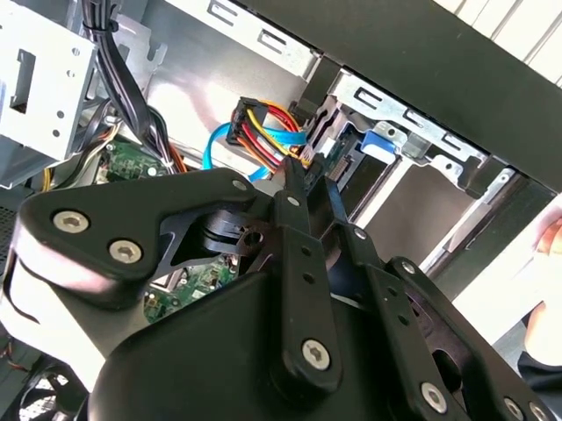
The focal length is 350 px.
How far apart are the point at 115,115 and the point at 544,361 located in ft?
2.299

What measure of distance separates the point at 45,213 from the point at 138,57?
0.704 feet

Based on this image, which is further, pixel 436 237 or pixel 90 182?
pixel 90 182

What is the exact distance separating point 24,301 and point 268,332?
5.2cm

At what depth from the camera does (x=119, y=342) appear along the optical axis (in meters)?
0.063

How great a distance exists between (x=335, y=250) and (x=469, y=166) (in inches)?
3.76

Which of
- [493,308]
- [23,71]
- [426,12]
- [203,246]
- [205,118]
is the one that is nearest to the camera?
[203,246]

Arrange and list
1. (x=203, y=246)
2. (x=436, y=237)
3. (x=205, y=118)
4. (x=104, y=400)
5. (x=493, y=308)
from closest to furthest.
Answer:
(x=104, y=400)
(x=203, y=246)
(x=436, y=237)
(x=205, y=118)
(x=493, y=308)

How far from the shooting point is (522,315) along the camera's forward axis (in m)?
0.434

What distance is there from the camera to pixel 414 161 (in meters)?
0.175

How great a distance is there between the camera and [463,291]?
191mm

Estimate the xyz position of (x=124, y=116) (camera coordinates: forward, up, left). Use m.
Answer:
(0.226, 0.060, 0.102)

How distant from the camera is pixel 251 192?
11.1cm

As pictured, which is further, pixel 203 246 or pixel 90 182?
pixel 90 182

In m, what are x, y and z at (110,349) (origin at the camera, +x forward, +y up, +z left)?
(0.061, -0.025, 0.030)

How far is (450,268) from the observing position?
0.604 feet

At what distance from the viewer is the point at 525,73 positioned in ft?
0.463

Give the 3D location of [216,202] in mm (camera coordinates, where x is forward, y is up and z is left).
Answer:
(98, 2, 18)

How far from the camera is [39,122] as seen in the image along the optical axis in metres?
0.162

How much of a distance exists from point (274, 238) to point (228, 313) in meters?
0.031

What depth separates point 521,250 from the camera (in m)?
0.386

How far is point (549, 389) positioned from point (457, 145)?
653mm

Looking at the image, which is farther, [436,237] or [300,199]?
[436,237]
